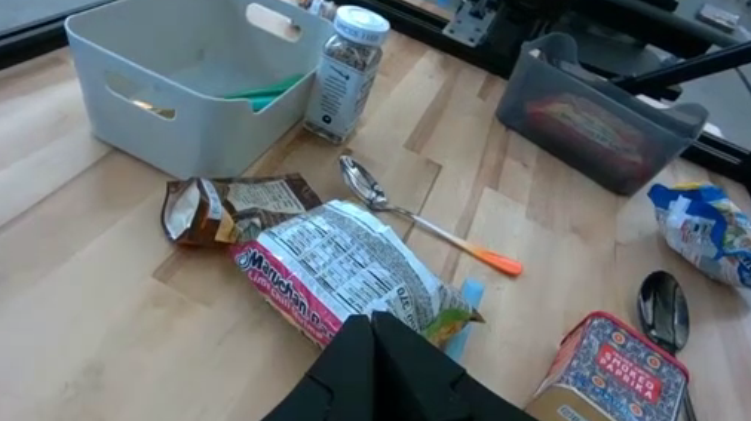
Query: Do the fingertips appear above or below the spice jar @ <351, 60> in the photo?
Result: In the photo, the fingertips are below the spice jar @ <351, 60>.
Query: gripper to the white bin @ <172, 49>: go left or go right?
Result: Left.
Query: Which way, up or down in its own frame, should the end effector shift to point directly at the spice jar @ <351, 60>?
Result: It's up.
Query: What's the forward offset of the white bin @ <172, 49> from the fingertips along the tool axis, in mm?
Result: 374mm ahead.
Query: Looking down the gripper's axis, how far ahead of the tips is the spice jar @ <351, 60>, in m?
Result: I'd say 0.321m.
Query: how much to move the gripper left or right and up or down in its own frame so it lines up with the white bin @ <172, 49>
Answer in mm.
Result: Shift 149mm left and 78mm up.
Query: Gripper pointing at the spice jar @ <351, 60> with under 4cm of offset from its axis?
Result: Nope
